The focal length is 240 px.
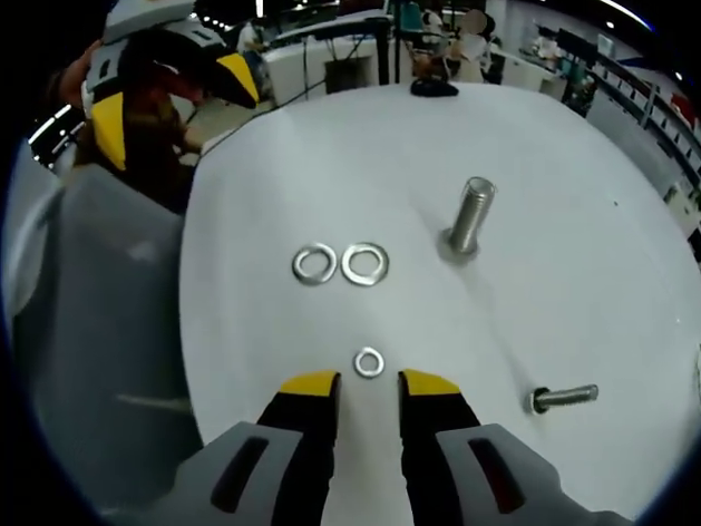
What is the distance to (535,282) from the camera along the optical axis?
14.9 centimetres

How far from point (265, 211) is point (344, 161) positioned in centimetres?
10.6

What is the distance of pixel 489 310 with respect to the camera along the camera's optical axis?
0.144m

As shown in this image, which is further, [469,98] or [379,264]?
[469,98]

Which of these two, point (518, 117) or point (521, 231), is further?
point (518, 117)

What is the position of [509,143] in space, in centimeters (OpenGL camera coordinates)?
(23.7, 18.3, -26.2)

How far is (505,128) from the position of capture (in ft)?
0.951

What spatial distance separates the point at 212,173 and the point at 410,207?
286mm

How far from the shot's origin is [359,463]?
4.06 inches

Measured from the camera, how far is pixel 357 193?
220mm

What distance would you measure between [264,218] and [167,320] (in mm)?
146

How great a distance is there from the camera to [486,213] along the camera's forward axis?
0.127 m

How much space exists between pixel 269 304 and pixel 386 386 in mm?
101

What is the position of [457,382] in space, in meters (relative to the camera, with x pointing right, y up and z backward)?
(0.066, -0.075, -0.123)

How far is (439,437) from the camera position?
5.2 cm

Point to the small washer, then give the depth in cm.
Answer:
(370,361), 13.8 cm

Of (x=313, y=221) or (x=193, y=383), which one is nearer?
(x=193, y=383)

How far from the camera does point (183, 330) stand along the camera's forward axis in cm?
16.2
